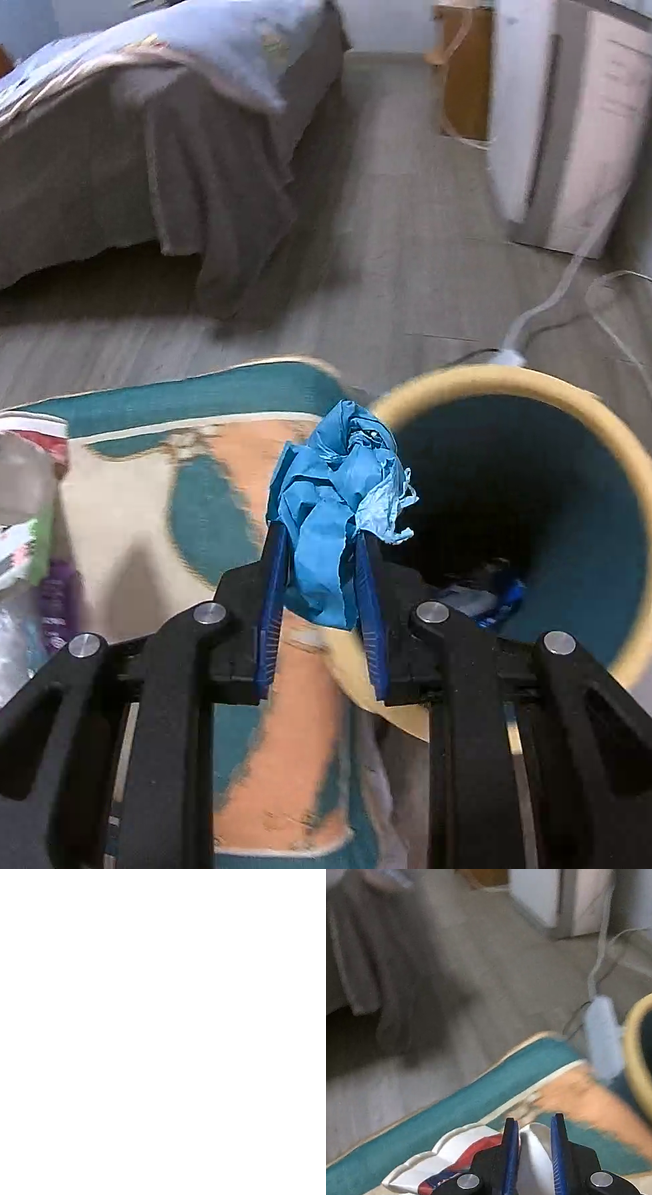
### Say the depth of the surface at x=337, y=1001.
Maybe 22.7 inches.

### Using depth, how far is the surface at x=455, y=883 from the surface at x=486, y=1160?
roughly 65.4 inches

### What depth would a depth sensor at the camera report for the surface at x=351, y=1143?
21.2 inches from the camera.

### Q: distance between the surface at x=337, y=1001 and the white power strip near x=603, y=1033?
I'd say 23.4 inches.

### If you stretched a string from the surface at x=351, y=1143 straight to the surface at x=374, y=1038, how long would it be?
About 11.5 inches apart.

